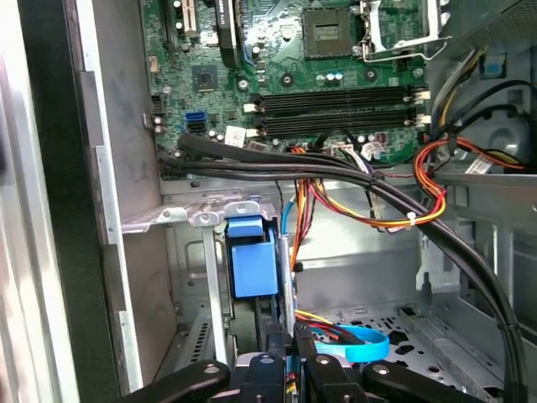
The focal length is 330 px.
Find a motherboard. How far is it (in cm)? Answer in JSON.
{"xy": [258, 75], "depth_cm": 29.1}
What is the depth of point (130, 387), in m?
0.16
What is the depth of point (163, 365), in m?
0.25
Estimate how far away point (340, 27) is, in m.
0.29
